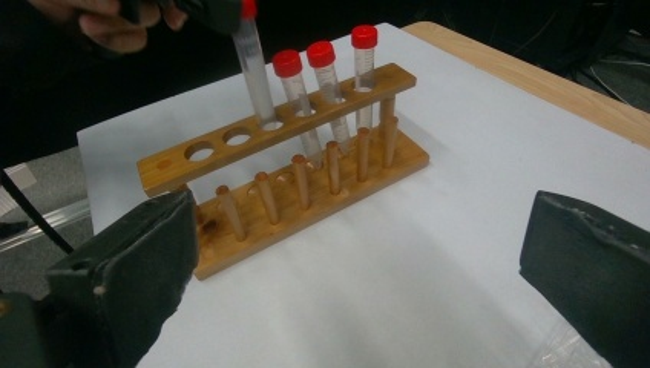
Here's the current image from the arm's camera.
Straight-line distance, the red screw cap at x=287, y=65 to the wooden stand at x=325, y=192: 11.8 centimeters.
The red screw cap at x=287, y=65 measures 2.0 centimeters across.
Looking at the wooden stand at x=325, y=192 and the red screw cap at x=287, y=65, the camera sits closer to the red screw cap.
